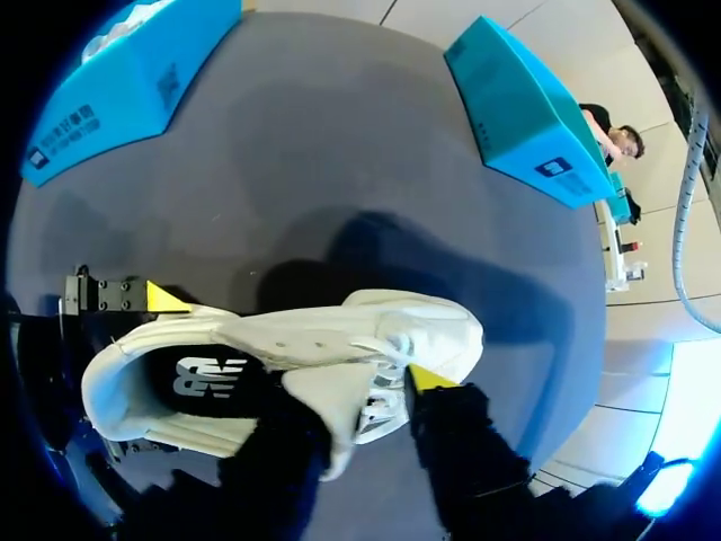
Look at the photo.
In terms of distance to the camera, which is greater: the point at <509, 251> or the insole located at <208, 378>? Farther: the point at <509, 251>
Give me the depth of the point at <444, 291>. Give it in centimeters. Approximately 24.1 centimeters.
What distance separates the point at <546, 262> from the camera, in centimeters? That's 33.5 centimeters.
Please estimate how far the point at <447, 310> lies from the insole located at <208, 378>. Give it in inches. Roughly 7.2 inches.
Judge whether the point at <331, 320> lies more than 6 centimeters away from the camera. yes
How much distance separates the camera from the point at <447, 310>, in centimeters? Somewhere near 17.6 centimeters.
